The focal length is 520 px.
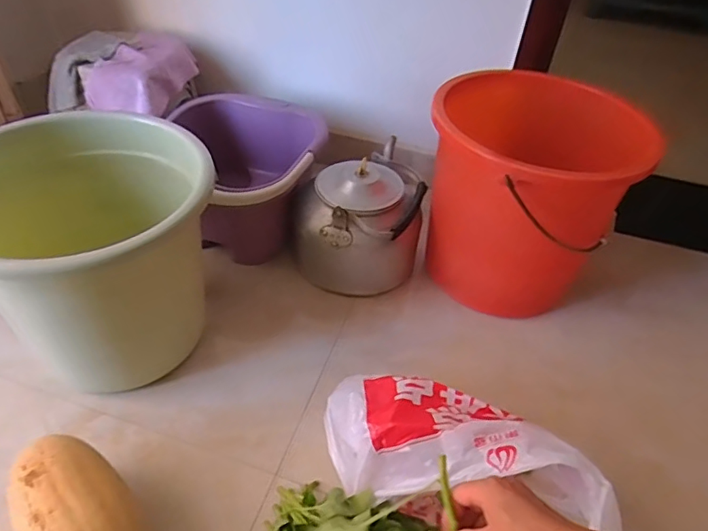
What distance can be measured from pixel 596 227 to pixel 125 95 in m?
0.929

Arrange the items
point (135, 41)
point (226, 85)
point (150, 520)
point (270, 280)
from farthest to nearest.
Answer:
point (226, 85) > point (135, 41) > point (270, 280) > point (150, 520)

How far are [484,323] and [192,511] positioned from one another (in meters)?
0.591

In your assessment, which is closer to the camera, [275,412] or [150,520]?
[150,520]

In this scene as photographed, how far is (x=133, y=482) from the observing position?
0.720 meters

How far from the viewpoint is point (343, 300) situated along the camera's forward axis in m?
1.005

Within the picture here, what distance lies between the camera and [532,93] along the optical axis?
95.6 centimetres

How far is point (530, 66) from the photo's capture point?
101.9 cm

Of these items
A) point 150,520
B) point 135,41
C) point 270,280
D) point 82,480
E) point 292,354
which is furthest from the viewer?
point 135,41

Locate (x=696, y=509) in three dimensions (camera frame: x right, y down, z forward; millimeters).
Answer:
(513, 365, 784)

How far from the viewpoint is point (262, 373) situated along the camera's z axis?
88.5 centimetres

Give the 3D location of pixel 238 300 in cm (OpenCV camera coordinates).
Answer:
(-21.6, 6.6, 97.9)

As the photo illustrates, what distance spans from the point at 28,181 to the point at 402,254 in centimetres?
62.3

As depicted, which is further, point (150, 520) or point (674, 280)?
point (674, 280)

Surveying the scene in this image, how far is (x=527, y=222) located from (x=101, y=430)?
699 millimetres

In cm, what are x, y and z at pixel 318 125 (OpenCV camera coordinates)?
(-7.5, -29.3, 109.7)

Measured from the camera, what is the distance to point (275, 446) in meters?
0.770

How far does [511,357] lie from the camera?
951 millimetres

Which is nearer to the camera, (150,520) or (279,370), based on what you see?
(150,520)

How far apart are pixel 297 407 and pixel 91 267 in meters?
0.368

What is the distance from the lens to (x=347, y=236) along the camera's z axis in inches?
36.07

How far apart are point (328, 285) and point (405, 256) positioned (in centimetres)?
15.7

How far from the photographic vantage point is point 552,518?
36.5cm
